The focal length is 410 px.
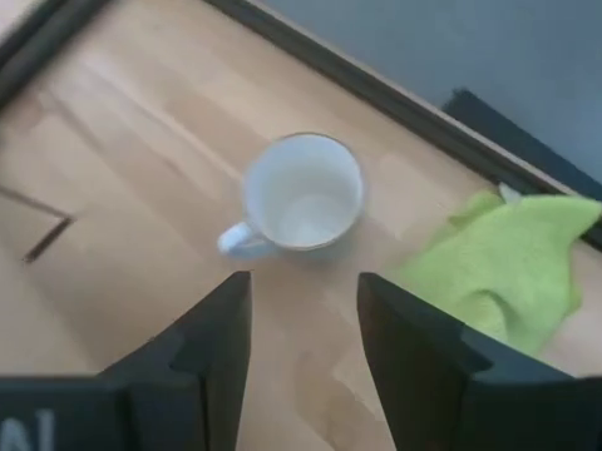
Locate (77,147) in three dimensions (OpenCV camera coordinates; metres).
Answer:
(-0.277, -0.097, 0.486)

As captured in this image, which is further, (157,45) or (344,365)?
(157,45)

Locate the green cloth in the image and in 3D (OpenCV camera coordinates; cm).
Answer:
[506,261], at (16.6, 2.9, 34.1)

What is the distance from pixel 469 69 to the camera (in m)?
1.362

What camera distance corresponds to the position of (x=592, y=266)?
370 millimetres

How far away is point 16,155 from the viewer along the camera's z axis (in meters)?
0.496

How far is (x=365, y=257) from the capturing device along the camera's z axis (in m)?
0.401

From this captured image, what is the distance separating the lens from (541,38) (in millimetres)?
1367

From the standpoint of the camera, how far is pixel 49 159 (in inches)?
19.17

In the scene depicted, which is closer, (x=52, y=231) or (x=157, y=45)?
(x=52, y=231)

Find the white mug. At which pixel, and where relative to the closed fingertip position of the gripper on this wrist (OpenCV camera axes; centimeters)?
[301, 199], offset (-0.4, -3.8, 19.6)

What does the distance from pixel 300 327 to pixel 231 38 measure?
355mm

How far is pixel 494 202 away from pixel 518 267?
0.228 feet

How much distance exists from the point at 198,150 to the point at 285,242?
0.711 ft

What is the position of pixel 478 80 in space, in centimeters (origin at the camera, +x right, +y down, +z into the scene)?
(57.0, -46.8, 134.8)

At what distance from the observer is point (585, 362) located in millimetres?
352

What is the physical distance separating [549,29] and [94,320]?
1587 millimetres

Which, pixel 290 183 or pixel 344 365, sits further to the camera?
pixel 344 365

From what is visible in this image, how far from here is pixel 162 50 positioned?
506 millimetres
